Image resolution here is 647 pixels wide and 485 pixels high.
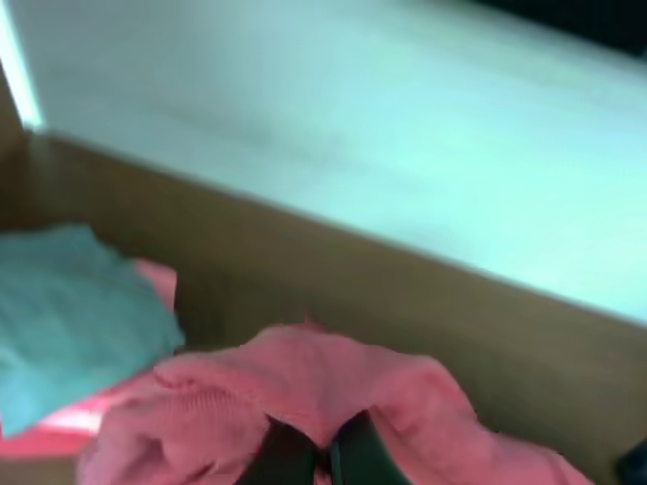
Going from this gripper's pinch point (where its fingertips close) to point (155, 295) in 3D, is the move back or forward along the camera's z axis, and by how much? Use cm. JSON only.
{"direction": "forward", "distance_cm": 44.2}

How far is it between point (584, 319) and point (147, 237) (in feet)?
2.505

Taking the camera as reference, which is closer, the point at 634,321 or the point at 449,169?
the point at 449,169

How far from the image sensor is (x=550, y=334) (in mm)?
741

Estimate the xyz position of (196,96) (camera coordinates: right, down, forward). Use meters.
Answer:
(-0.191, -0.220, 0.658)

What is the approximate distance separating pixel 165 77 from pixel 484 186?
504 mm

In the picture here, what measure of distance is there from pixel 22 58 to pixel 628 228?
0.971 m

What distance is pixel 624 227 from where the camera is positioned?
25.85 inches

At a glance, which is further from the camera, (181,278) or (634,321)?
(634,321)

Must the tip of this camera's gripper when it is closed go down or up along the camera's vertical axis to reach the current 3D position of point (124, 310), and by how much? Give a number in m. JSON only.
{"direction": "down", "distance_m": 0.044}

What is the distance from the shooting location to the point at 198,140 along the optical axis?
72.0 cm

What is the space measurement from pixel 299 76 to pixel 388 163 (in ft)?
0.604

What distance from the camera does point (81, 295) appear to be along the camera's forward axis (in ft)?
1.626

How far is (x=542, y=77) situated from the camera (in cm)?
52.5

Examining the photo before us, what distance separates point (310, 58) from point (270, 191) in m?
0.259

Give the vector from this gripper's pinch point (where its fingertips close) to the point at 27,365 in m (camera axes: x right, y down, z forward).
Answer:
(-0.300, 0.091, 0.347)

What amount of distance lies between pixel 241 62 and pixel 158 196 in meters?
0.269

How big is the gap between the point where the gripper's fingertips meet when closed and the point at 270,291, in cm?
57.9

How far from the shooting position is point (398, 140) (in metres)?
0.637

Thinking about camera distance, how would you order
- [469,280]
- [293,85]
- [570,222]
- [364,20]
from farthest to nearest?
[469,280]
[570,222]
[293,85]
[364,20]

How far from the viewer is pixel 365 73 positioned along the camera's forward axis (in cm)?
57.3

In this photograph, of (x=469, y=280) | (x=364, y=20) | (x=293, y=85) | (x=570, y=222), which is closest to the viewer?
(x=364, y=20)

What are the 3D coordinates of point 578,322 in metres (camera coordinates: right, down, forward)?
(0.456, 0.143, 0.772)

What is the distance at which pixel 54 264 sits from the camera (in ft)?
1.692

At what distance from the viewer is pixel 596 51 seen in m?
0.492

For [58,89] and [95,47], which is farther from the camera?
[58,89]

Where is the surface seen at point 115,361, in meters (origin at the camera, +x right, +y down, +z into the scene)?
(-0.224, 0.128, 0.470)
